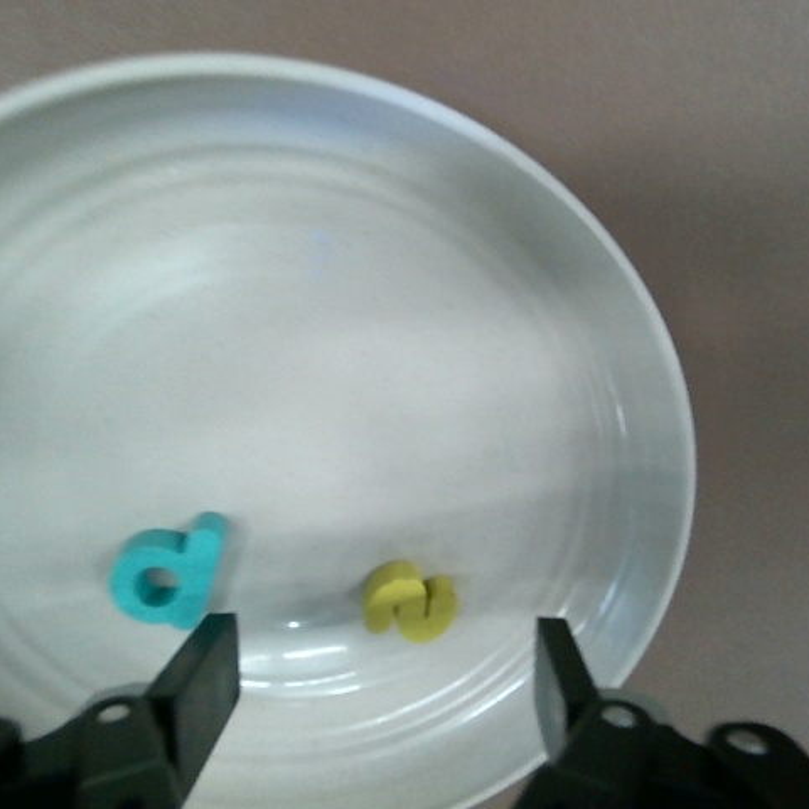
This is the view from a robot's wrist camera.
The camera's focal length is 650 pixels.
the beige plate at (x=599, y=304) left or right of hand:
right
